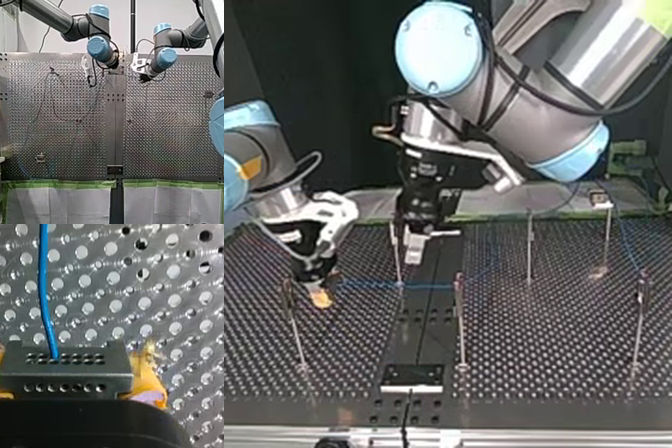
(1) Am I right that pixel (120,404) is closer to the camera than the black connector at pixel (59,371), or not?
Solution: yes
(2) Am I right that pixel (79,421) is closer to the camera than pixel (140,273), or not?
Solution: yes
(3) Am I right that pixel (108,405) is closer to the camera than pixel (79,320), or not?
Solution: yes
